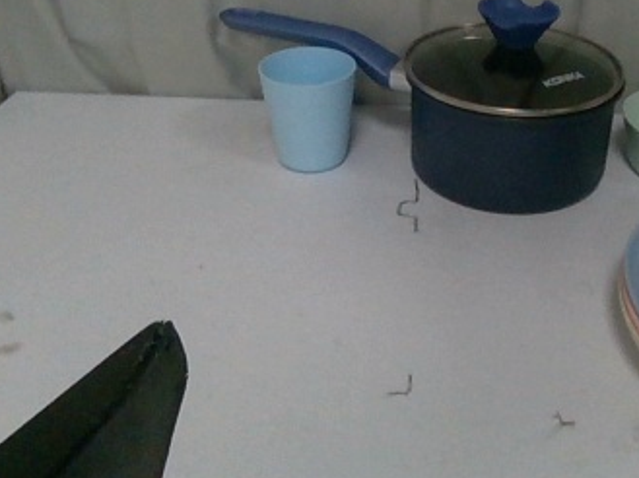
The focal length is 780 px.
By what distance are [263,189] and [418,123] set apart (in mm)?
133

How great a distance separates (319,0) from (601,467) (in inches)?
17.22

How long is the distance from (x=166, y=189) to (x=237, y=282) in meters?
0.137

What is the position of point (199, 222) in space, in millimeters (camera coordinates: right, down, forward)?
(-88, -13, 590)

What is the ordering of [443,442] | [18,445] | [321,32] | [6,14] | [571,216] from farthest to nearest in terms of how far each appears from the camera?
1. [6,14]
2. [321,32]
3. [571,216]
4. [443,442]
5. [18,445]

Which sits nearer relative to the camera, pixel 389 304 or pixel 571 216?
pixel 389 304

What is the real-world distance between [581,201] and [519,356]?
185mm

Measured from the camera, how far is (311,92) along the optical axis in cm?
58.4

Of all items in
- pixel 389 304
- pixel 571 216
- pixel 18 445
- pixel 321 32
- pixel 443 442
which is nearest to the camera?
pixel 18 445

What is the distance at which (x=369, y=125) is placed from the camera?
0.703 metres

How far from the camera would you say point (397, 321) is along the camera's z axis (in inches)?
19.17

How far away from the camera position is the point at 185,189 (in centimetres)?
62.6

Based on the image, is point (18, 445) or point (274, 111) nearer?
point (18, 445)

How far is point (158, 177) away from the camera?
25.37 inches

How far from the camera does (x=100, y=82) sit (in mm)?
759

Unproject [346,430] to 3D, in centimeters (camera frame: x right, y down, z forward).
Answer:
(1.5, 10.0, 42.1)

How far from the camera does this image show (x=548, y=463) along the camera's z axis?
1.290 ft

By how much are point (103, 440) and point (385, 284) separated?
0.437m

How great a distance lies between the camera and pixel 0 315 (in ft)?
1.704

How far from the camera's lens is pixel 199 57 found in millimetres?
714

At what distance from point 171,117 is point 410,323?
0.352m

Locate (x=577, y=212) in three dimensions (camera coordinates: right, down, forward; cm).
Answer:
(19.6, -1.9, 57.3)

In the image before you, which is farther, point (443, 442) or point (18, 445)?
point (443, 442)
